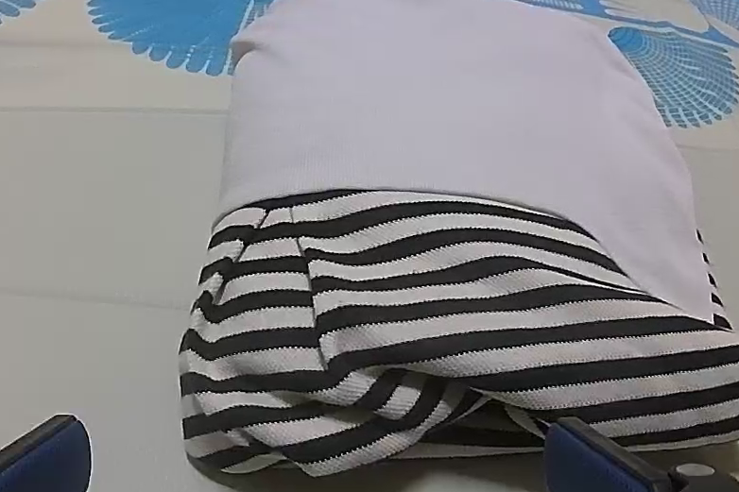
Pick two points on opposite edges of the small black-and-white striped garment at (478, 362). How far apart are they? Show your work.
Actual size ~ 10.3 cm
Edges: (466, 199), (486, 453)
Size in the image = sqrt((486 - 466)**2 + (453 - 199)**2) = 255 px
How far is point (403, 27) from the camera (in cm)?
34.4
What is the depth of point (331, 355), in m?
0.232
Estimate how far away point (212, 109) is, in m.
0.426
